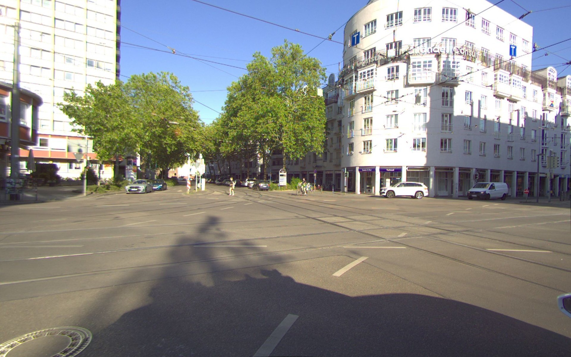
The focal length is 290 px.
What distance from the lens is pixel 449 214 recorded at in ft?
41.9

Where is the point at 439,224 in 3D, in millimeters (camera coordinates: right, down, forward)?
(5177, 1420, 9961)

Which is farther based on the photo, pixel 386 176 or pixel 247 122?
pixel 247 122

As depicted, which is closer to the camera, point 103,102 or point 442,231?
point 442,231

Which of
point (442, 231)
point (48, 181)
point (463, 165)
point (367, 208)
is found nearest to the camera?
point (442, 231)

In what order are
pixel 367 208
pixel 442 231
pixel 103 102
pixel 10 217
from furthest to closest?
pixel 103 102
pixel 367 208
pixel 10 217
pixel 442 231

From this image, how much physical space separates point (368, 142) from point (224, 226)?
30962 mm

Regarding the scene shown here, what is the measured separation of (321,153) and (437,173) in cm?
2397

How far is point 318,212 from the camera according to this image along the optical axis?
1267 centimetres

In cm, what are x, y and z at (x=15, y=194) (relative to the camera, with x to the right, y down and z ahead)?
(-1653, 81, 1777)

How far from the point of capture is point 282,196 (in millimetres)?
21537

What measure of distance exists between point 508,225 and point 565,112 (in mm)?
53888

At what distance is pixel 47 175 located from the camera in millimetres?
33141

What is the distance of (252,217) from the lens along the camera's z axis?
10622 millimetres

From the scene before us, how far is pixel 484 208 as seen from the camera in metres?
16.1

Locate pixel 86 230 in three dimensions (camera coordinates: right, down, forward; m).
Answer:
(-5.16, 1.24, 7.53)

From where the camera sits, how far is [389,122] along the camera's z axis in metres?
34.8

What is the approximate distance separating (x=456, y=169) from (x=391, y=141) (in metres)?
7.99

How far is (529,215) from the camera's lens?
13148 millimetres

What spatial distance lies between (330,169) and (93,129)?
4286 centimetres

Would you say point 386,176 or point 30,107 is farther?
point 386,176

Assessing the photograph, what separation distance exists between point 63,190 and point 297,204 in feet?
67.7

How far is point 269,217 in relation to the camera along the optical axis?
35.5ft
